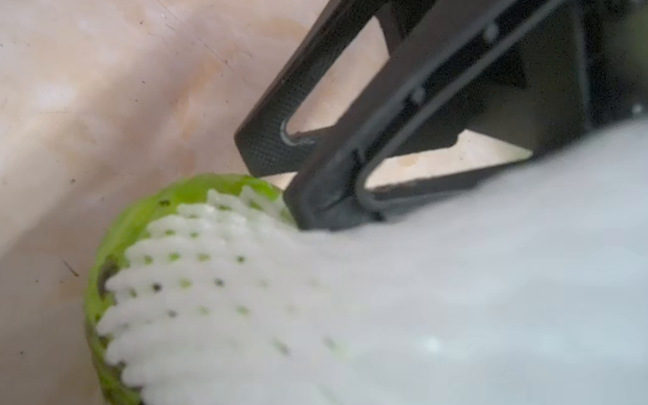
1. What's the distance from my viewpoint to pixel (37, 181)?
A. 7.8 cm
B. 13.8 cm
B. 13.8 cm
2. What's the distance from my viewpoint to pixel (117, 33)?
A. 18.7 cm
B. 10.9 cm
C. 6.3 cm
A. 18.7 cm
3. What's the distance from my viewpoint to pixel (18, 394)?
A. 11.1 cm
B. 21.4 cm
A. 11.1 cm
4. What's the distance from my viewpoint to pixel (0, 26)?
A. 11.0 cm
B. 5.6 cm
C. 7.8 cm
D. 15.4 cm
D. 15.4 cm
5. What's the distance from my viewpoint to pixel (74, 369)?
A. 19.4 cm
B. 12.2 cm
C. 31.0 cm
B. 12.2 cm
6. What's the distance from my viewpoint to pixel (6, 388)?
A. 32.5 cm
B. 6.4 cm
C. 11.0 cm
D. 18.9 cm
C. 11.0 cm
